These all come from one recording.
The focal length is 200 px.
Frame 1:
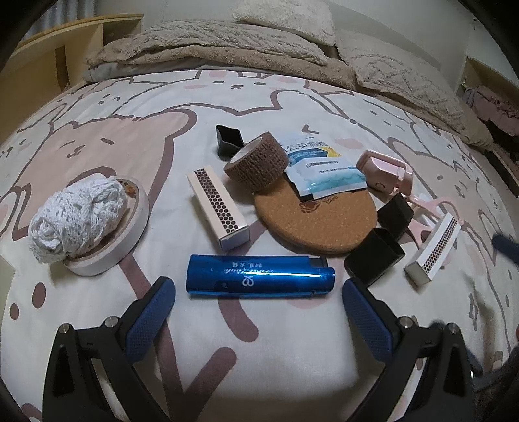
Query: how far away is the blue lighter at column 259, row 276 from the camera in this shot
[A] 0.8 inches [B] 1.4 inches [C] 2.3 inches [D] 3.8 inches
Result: [D] 3.8 inches
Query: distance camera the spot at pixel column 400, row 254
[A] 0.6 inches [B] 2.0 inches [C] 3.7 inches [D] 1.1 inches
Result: [C] 3.7 inches
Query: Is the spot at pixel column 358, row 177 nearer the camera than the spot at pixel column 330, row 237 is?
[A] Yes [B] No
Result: [B] No
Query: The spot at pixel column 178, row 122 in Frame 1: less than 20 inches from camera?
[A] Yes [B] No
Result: [A] Yes
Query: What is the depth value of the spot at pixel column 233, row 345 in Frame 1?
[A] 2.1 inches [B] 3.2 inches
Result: [B] 3.2 inches
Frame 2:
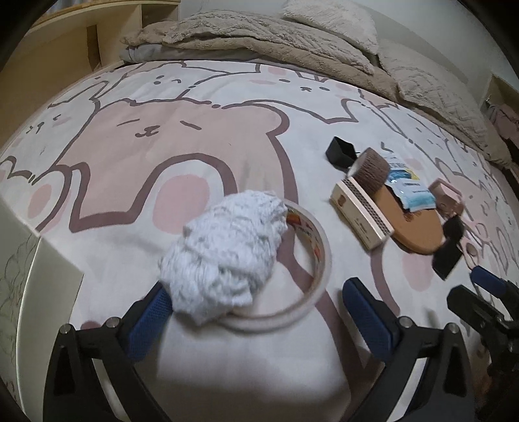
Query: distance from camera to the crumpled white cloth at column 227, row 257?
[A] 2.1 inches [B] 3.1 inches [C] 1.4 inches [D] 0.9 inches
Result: [B] 3.1 inches
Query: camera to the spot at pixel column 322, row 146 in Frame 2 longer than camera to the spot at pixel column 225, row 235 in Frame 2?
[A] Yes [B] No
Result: [A] Yes
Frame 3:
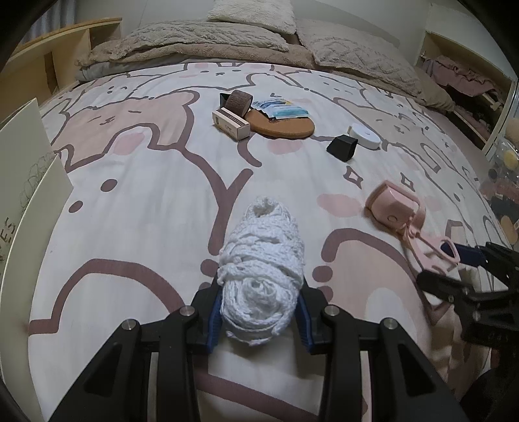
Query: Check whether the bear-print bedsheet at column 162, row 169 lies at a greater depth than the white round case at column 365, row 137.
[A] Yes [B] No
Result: [B] No
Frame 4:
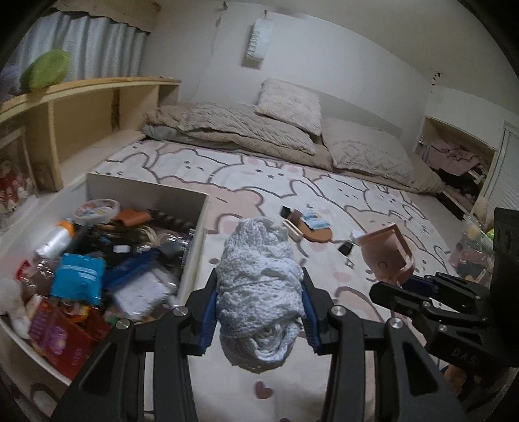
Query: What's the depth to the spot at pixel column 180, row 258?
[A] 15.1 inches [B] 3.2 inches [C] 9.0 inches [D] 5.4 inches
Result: [C] 9.0 inches
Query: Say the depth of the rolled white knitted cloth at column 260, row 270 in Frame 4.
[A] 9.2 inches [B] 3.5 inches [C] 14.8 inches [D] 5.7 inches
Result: [B] 3.5 inches
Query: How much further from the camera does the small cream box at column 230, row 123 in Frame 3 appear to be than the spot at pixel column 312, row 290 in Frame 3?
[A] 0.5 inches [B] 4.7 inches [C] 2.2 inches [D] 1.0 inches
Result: [B] 4.7 inches
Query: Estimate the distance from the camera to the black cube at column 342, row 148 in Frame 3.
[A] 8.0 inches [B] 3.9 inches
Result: [A] 8.0 inches
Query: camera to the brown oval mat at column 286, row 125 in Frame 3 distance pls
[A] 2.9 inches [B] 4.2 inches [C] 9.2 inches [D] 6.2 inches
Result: [C] 9.2 inches
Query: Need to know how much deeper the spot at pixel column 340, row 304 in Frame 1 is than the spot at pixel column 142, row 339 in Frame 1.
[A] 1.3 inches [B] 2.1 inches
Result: [A] 1.3 inches
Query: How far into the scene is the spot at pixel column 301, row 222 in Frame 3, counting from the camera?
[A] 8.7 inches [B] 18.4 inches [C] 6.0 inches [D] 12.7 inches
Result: [C] 6.0 inches
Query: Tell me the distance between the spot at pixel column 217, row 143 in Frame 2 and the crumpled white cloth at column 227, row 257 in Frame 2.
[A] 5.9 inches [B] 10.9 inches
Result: [A] 5.9 inches
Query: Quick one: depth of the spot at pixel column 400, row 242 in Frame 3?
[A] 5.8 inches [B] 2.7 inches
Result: [A] 5.8 inches
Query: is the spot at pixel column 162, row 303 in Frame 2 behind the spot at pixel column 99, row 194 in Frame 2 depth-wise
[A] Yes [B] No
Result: [B] No
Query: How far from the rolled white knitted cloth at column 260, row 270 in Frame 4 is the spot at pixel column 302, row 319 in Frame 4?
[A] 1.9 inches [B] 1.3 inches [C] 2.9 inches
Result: [B] 1.3 inches
